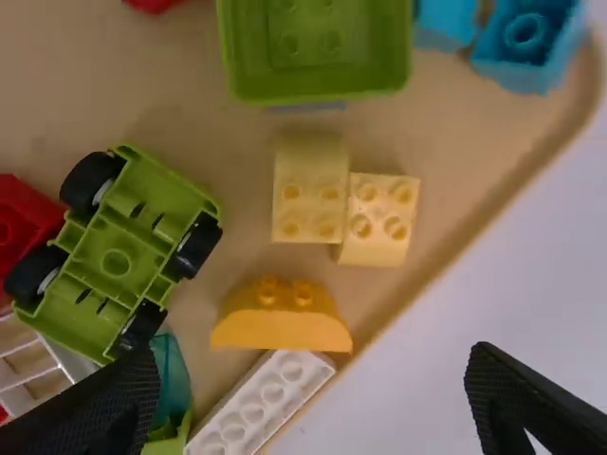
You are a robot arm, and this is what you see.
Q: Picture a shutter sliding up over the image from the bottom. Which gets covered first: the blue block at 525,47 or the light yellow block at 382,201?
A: the light yellow block
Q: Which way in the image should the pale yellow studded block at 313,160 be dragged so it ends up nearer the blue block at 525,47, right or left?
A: right
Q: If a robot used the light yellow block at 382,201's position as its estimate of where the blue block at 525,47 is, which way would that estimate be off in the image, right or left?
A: left
